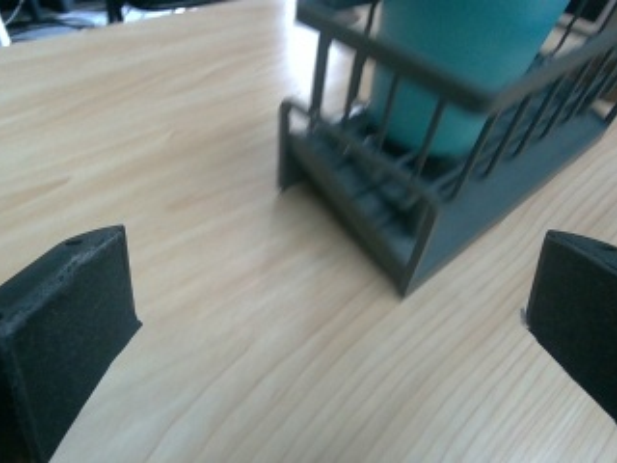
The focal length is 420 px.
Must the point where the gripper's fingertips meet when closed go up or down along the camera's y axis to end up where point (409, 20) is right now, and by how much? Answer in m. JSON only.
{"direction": "up", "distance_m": 0.088}

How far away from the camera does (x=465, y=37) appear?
155 millimetres

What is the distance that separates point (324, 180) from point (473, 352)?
102mm

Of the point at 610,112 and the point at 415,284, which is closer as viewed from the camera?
the point at 415,284

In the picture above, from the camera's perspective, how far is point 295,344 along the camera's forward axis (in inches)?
6.95

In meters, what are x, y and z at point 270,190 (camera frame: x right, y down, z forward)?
(-0.022, -0.024, 0.240)

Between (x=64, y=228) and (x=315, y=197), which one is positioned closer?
(x=64, y=228)

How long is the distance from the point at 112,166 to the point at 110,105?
2.75 inches

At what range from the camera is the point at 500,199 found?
229mm

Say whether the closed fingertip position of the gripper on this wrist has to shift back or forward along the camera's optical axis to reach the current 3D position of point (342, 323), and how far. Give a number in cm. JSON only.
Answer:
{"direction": "forward", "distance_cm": 7.2}

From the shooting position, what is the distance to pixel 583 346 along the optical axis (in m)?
0.08

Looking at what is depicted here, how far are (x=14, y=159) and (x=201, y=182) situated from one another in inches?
4.42

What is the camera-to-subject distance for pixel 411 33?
164 mm

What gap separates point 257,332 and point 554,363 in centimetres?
12.8

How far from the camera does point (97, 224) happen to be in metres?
0.21

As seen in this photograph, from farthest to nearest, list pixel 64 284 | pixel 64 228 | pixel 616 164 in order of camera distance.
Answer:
pixel 616 164
pixel 64 228
pixel 64 284

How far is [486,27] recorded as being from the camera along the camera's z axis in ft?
0.50

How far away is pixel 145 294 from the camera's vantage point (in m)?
0.18

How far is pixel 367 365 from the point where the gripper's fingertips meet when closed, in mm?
79

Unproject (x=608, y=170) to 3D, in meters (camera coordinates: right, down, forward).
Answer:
(0.201, -0.041, 0.288)

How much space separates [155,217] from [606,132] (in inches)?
12.99

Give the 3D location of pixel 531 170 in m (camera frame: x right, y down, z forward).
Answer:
(0.130, -0.036, 0.249)

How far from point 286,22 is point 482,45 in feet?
1.01

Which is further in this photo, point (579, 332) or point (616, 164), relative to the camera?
point (616, 164)

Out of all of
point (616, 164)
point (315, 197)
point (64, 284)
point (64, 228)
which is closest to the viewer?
point (64, 284)

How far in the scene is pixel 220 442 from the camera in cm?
14.7

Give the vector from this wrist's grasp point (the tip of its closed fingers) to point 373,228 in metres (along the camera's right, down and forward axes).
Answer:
(0.024, -0.008, 0.081)
